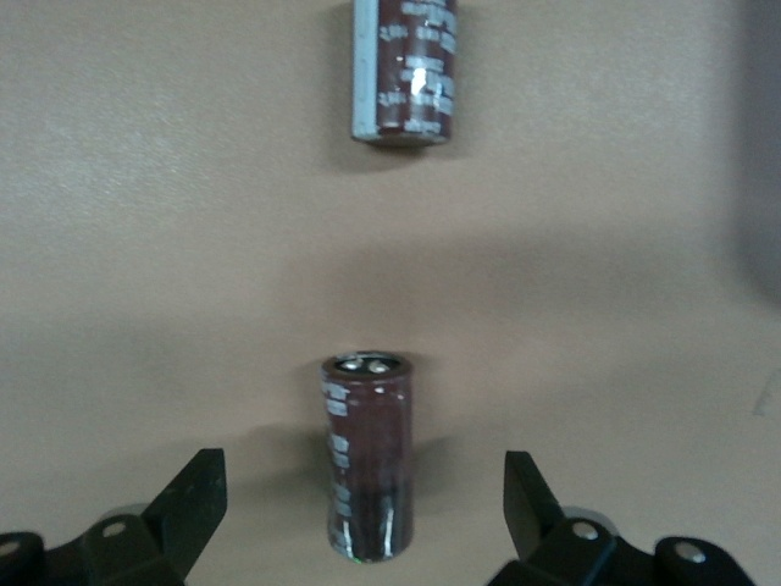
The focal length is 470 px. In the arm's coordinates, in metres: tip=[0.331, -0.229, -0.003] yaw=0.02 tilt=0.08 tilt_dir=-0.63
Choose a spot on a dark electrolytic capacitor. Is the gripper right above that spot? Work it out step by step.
Dark electrolytic capacitor: pixel (366, 458)
Where the gripper would land: (364, 477)
Error right in the image ≈ 0.001 m
Error up in the image ≈ 0.018 m
Image right, in the arm's axes = (cos(yaw), sin(yaw)) = (cos(0.02), sin(0.02)) = (1.000, 0.020)
Image up, in the arm's axes = (-sin(yaw), cos(yaw)) = (-0.020, 1.000)
Move = error right × image right + error up × image up = 0.001 × (1.000, 0.020) + 0.018 × (-0.020, 1.000) = (0.001, 0.018) m
Goal = tip + move = (0.331, -0.229) + (0.001, 0.018) = (0.332, -0.211) m
Length of the move = √(0.001² + 0.018²) = 0.018 m
Lined up (within 0.02 m)? 0.018 < 0.02, so yes
